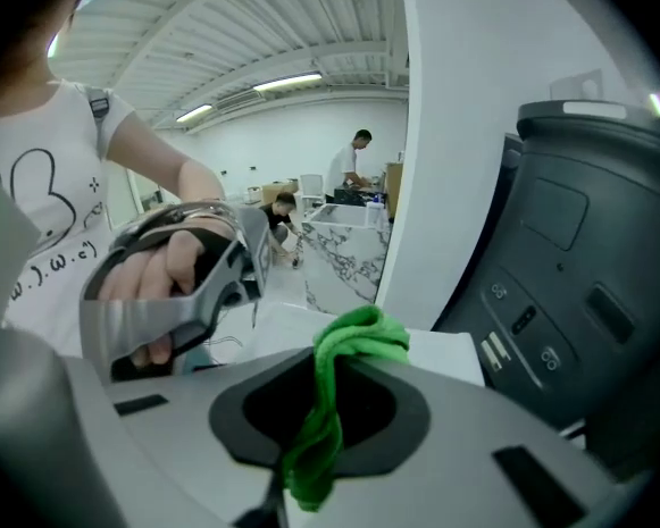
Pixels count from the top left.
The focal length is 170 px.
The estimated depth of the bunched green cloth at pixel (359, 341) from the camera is 9.1 centimetres.
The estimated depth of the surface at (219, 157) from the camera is 360.9 centimetres.
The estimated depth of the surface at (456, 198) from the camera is 38.9 centimetres.
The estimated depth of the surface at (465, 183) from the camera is 36.2 centimetres.
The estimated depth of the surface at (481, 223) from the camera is 39.7 centimetres.
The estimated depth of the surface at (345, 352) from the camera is 9.0 centimetres.
